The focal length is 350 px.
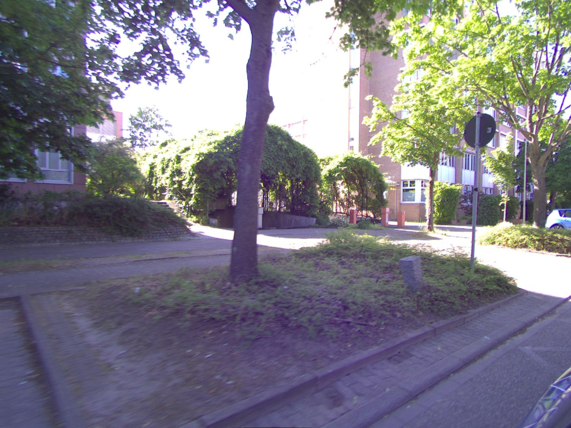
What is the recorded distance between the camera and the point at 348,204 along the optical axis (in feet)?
106

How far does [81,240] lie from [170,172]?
36.1ft

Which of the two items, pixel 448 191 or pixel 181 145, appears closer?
pixel 181 145

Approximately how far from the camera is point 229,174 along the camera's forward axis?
104 feet

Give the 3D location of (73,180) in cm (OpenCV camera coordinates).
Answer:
(-1059, -161, 1744)

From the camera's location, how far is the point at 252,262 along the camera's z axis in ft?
21.2

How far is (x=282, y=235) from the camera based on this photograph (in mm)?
14357

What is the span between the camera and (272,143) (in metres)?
20.6

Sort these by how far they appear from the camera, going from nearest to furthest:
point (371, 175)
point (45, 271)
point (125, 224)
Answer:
point (45, 271)
point (125, 224)
point (371, 175)

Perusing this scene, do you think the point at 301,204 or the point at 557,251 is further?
the point at 301,204

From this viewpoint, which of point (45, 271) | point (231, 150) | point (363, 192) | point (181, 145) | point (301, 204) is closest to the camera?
point (45, 271)

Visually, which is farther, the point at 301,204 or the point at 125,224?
the point at 301,204

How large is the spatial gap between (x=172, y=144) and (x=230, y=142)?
6.31 metres

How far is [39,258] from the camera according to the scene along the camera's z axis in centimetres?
694

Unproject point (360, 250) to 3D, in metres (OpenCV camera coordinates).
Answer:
(1.57, 0.73, 7.46)

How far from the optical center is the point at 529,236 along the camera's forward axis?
12730mm

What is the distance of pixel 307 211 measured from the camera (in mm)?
23865

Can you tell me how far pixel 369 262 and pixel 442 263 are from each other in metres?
1.31

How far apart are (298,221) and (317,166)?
13.1ft

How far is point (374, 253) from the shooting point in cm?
705

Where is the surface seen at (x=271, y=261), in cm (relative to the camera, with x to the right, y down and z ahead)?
(-25, 84, 656)

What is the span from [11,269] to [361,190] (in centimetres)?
2734

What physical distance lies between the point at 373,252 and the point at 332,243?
1.09 meters
